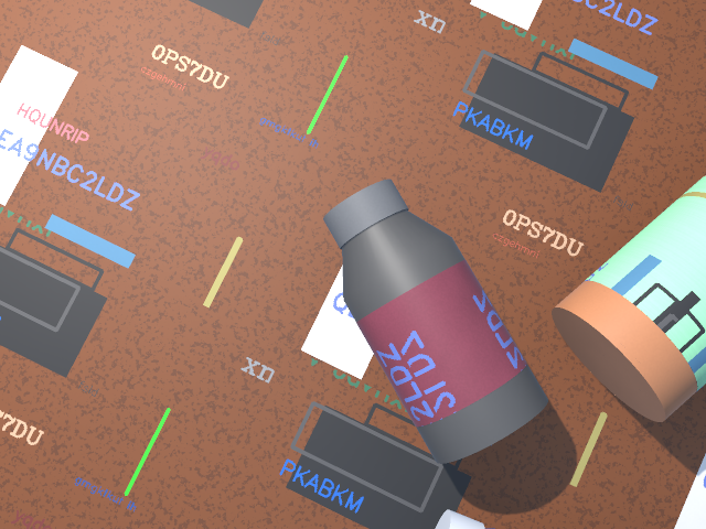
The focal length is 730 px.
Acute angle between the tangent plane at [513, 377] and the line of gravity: 54°
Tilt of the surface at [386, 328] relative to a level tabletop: 43°
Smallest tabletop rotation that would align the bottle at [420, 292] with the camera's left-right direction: 60°
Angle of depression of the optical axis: 83°
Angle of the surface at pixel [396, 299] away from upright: 70°
